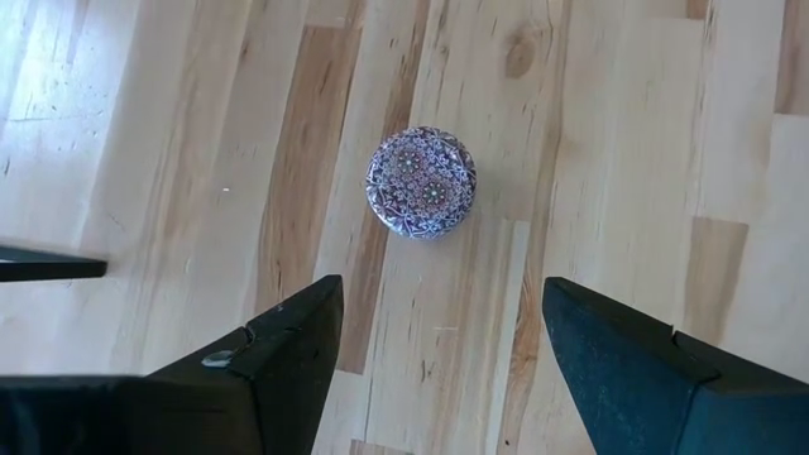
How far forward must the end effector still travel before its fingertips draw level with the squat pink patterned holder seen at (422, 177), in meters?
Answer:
0.128
